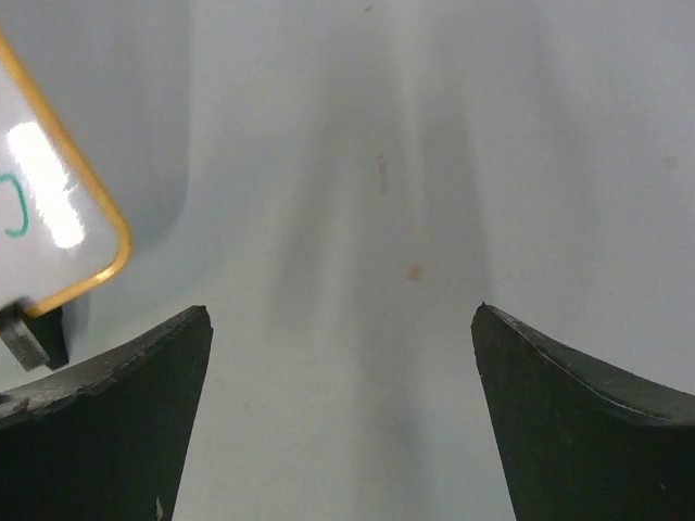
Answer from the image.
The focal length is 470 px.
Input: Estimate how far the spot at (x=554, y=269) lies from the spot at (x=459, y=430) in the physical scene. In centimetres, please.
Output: As the crow flies, the spot at (x=459, y=430) to the spot at (x=554, y=269) is 8.2 centimetres.
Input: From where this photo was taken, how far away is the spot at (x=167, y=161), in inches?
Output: The depth of the spot at (x=167, y=161) is 10.7 inches.
